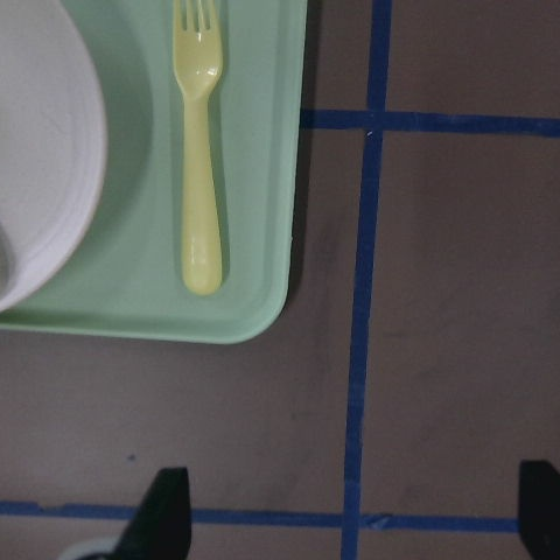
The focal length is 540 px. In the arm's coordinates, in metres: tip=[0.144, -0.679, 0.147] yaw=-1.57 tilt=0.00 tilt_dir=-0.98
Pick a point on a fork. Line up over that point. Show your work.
Fork: pixel (197, 41)
Going straight down, the gripper lands at: (332, 357)
Offset right in the picture ≈ -0.065 m
Offset up in the picture ≈ 0.168 m
Picture right, in the arm's axes = (cos(yaw), sin(yaw)) = (cos(-1.57), sin(-1.57)) = (0.001, -1.000)
Picture up, in the arm's axes = (-sin(yaw), cos(yaw)) = (1.000, 0.001)
Move = offset right · picture right + offset up · picture up = -0.065 · (0.001, -1.000) + 0.168 · (1.000, 0.001) = (0.168, 0.065) m
New position = tip + move = (0.144, -0.679) + (0.168, 0.065) = (0.312, -0.614) m
Length of the move = √(0.168² + 0.065²) = 0.180 m
Already lined up (within 0.02 m)? 0.180 ≥ 0.02, so no
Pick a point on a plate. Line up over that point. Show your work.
Plate: pixel (29, 88)
Going straight down, the gripper lands at: (332, 357)
Offset right in the picture ≈ -0.153 m
Offset up in the picture ≈ 0.149 m
Picture right, in the arm's axes = (cos(yaw), sin(yaw)) = (cos(-1.57), sin(-1.57)) = (0.001, -1.000)
Picture up, in the arm's axes = (-sin(yaw), cos(yaw)) = (1.000, 0.001)
Move = offset right · picture right + offset up · picture up = -0.153 · (0.001, -1.000) + 0.149 · (1.000, 0.001) = (0.149, 0.153) m
New position = tip + move = (0.144, -0.679) + (0.149, 0.153) = (0.293, -0.526) m
Length of the move = √(0.149² + 0.153²) = 0.214 m
Already lined up (within 0.02 m)? 0.214 ≥ 0.02, so no
